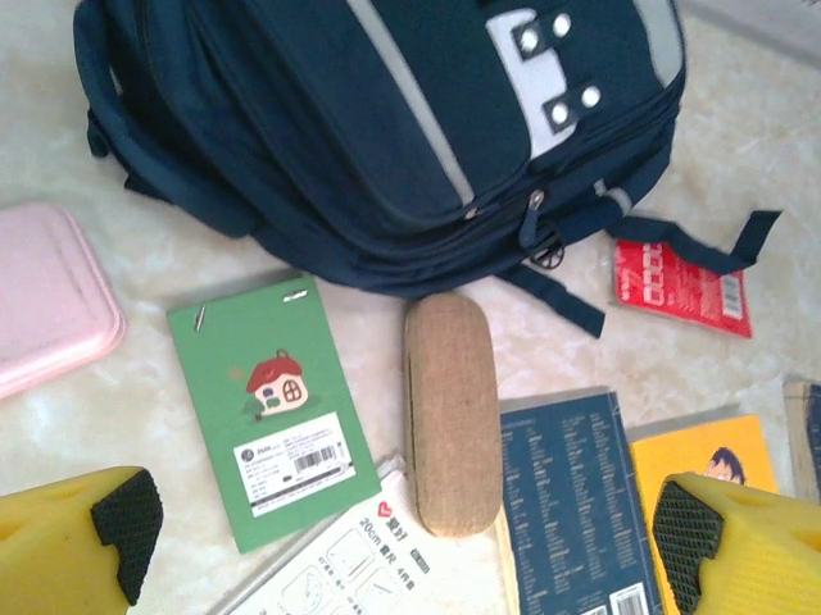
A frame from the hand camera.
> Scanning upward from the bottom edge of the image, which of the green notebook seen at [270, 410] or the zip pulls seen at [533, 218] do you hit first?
the green notebook
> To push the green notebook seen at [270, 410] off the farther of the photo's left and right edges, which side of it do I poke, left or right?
left
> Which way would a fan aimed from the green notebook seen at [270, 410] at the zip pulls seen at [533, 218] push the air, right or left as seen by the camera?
right
